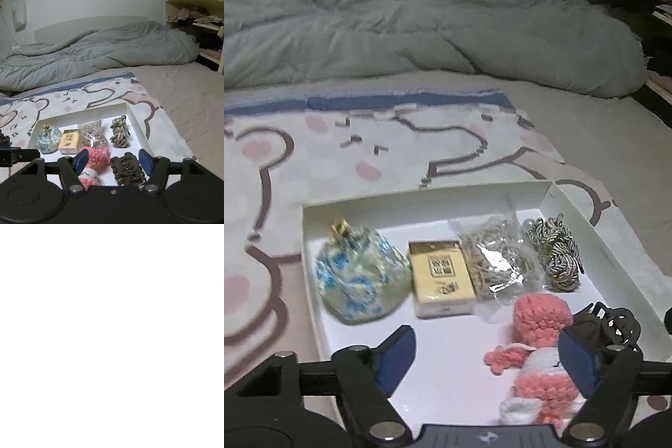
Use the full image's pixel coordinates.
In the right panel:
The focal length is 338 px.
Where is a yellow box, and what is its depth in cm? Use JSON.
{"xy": [440, 284], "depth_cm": 30.6}
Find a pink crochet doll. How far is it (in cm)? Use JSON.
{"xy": [540, 353], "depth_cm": 27.1}
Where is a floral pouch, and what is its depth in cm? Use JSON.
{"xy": [359, 279], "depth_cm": 28.0}
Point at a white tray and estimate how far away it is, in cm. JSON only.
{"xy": [609, 259], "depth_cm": 38.4}
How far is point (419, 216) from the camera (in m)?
0.377
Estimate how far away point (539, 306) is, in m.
0.281
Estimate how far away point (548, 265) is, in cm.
37.3
